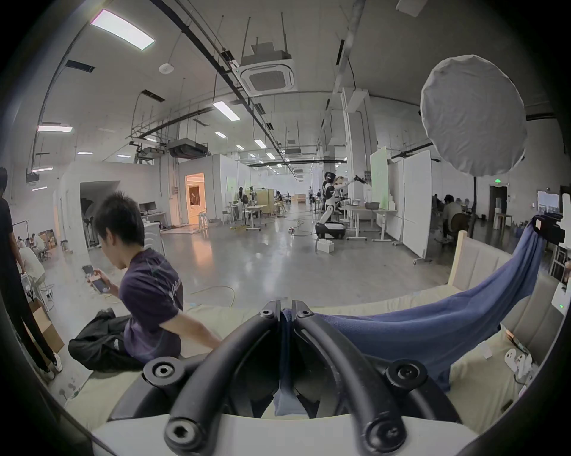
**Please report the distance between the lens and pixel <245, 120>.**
around 568.2cm

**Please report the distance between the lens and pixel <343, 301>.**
around 161.9cm

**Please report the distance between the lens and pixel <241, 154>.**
around 695.8cm

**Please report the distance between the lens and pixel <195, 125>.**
around 545.4cm

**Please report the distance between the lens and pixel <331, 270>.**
around 234.3cm

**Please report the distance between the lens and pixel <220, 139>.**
around 642.5cm

